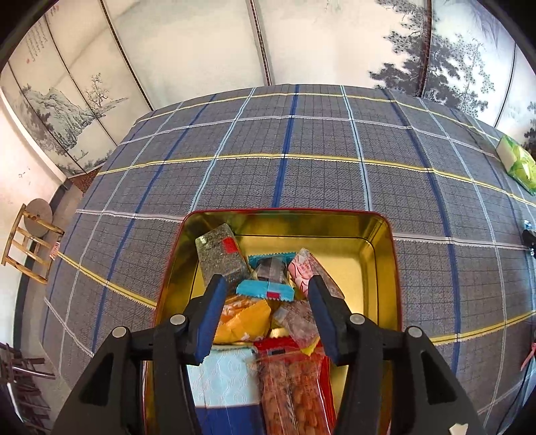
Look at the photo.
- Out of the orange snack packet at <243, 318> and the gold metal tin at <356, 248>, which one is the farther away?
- the gold metal tin
